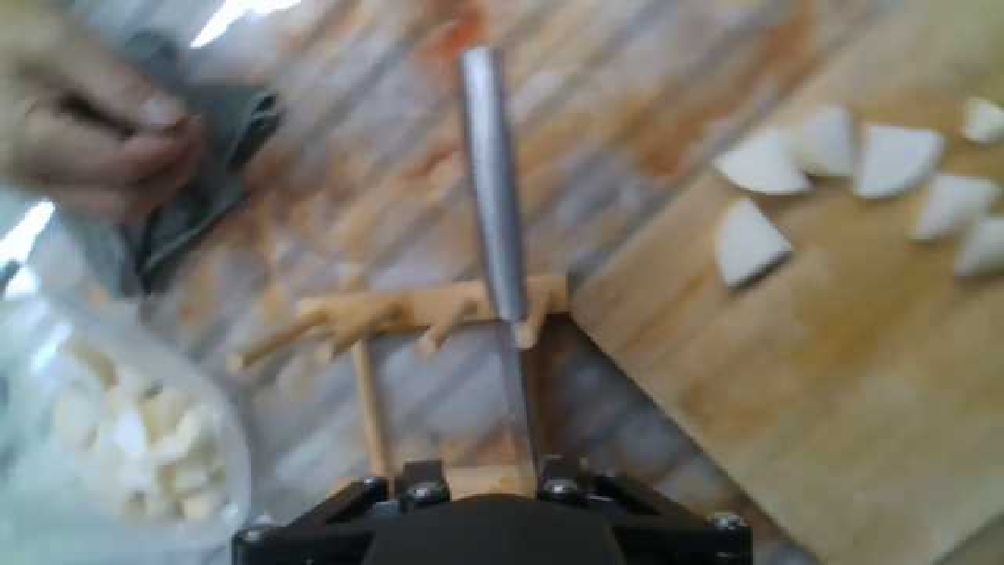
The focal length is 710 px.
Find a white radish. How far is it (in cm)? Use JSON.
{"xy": [750, 248], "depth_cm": 34.9}
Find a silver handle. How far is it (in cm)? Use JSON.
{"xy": [487, 124], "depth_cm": 29.5}
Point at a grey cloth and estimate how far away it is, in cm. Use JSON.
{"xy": [134, 253], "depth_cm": 41.8}
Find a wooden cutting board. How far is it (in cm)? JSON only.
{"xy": [824, 374], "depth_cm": 36.8}
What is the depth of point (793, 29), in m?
0.360
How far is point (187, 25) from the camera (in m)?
0.410
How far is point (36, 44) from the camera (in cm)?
28.8
